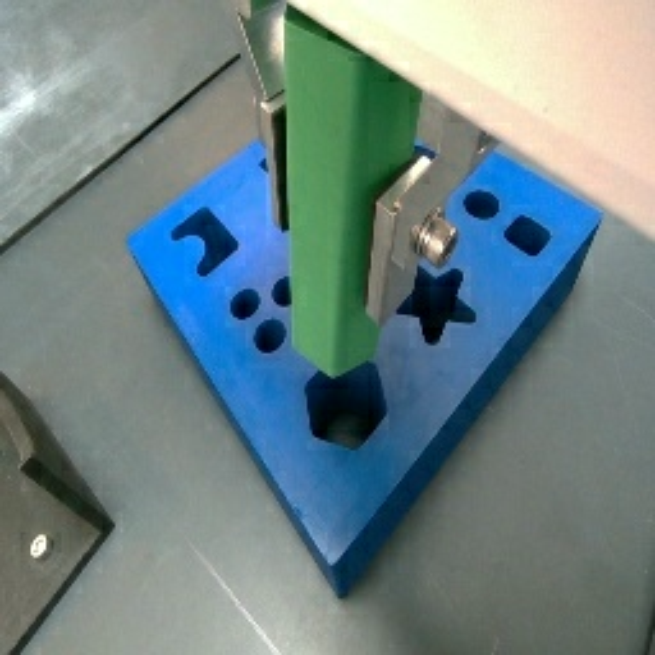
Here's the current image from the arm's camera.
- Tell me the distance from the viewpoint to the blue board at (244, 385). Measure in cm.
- 22 cm.
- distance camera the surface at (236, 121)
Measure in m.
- 0.44 m.
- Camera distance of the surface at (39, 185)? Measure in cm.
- 40 cm.
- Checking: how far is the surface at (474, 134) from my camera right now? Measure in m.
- 0.09 m.
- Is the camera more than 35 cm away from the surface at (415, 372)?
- No.
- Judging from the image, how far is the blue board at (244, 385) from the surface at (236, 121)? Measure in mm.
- 303 mm.
